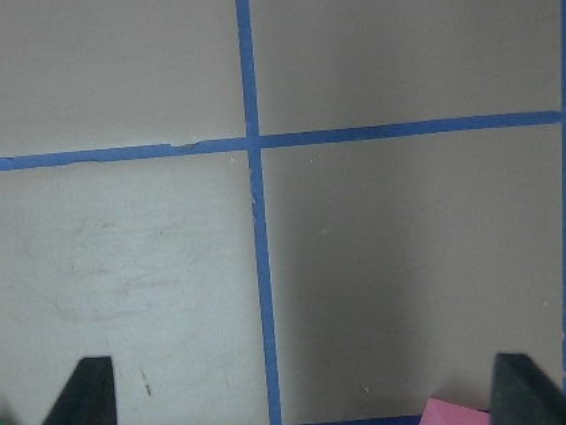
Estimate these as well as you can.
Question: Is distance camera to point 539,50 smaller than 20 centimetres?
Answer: no

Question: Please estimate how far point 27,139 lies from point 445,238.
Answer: 33.2 centimetres

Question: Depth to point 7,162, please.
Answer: 47.8 centimetres

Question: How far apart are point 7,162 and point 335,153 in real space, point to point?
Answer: 25.3 centimetres

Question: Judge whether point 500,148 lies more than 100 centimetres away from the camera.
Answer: no

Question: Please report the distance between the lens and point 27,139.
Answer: 47.5 centimetres

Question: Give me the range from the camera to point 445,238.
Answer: 49.7 centimetres

